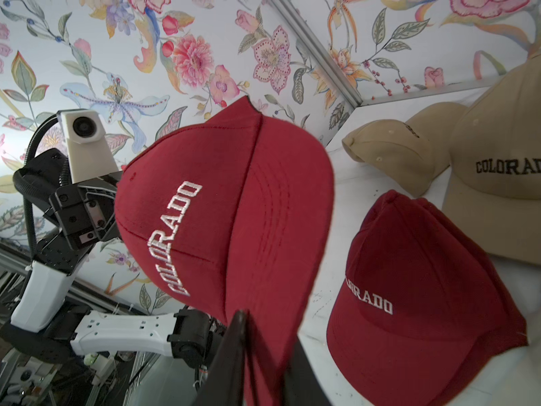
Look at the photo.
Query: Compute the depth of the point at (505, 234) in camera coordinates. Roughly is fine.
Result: 11 inches
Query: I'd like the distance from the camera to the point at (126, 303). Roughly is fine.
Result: 30 inches
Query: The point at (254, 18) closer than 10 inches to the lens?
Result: nope
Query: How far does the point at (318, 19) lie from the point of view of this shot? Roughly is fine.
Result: 25 inches
